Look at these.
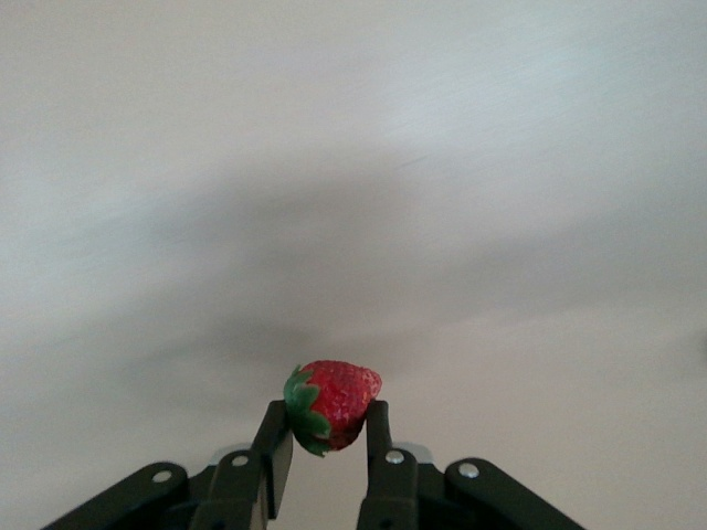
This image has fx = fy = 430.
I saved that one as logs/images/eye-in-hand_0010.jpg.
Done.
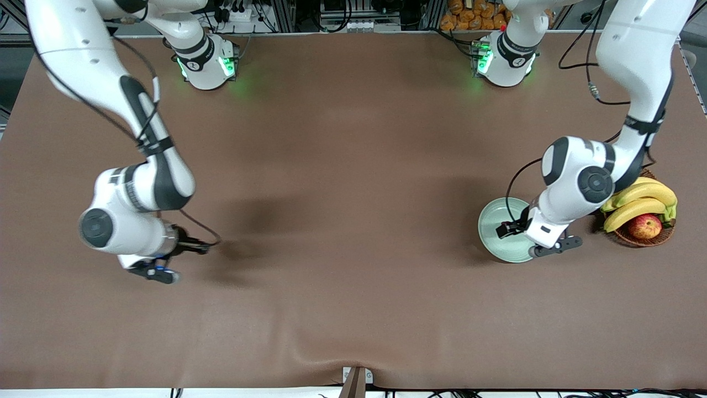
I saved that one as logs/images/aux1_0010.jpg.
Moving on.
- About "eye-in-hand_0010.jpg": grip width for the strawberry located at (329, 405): 3 cm
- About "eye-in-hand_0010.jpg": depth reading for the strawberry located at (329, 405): 14 cm
